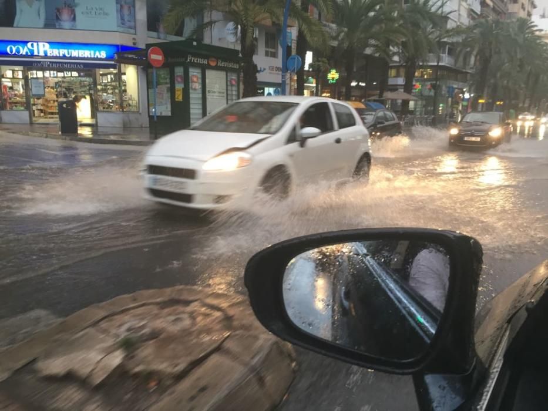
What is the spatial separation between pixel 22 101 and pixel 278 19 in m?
13.4

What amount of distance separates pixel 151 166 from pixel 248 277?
495 centimetres

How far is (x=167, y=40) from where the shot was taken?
24625 millimetres

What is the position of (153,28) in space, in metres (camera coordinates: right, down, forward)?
(-6.20, -9.08, 24.06)

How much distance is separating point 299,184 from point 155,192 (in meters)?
2.03

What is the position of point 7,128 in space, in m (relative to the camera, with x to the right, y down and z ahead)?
(-11.28, -3.25, 19.91)

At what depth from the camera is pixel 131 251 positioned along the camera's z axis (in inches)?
197

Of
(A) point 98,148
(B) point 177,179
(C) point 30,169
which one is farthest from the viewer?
(A) point 98,148

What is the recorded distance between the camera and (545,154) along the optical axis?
17.0 meters

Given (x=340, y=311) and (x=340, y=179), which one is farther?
(x=340, y=179)

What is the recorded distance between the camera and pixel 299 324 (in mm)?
1546

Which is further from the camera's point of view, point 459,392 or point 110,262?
point 110,262

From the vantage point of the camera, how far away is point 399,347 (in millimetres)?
1415

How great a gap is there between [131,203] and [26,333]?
412cm

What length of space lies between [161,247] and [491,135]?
15568 millimetres

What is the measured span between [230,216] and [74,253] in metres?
1.93

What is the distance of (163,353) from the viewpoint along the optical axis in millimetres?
2766

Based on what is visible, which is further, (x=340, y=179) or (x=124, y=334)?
(x=340, y=179)

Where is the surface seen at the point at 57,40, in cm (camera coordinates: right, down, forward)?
(-1003, -764, 2178)

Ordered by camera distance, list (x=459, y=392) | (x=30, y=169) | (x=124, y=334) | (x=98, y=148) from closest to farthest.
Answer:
(x=459, y=392) → (x=124, y=334) → (x=30, y=169) → (x=98, y=148)

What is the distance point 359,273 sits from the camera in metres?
1.90

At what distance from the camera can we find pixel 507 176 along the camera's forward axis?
11.1 metres

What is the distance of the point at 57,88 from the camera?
23.6 metres
